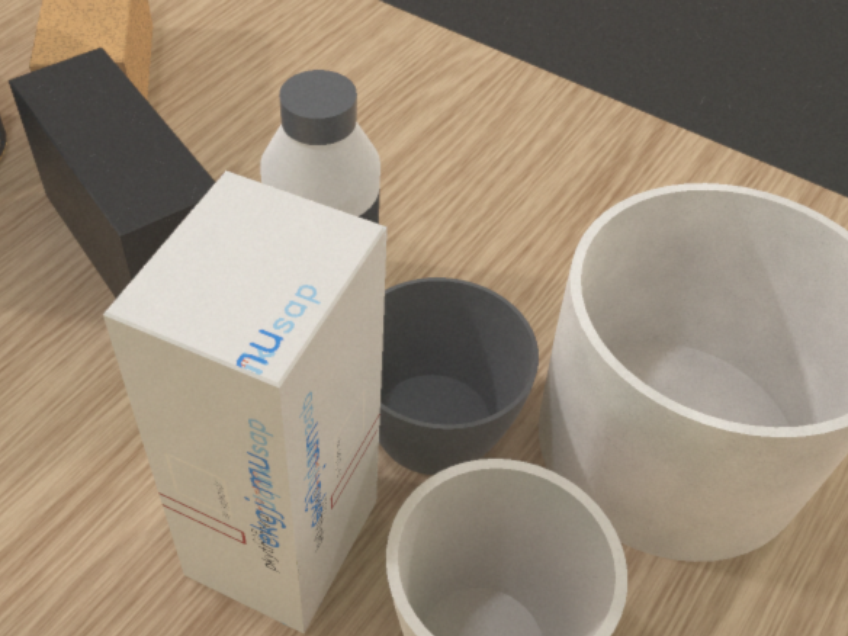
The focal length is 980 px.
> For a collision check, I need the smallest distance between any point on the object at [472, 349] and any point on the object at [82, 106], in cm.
7.4 cm
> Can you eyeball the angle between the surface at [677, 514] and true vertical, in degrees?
2°
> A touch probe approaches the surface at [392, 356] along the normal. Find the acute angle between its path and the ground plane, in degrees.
16°
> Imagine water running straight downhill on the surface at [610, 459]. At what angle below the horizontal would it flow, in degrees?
88°
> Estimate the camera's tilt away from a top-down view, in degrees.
40°
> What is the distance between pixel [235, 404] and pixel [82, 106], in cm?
23.7 cm
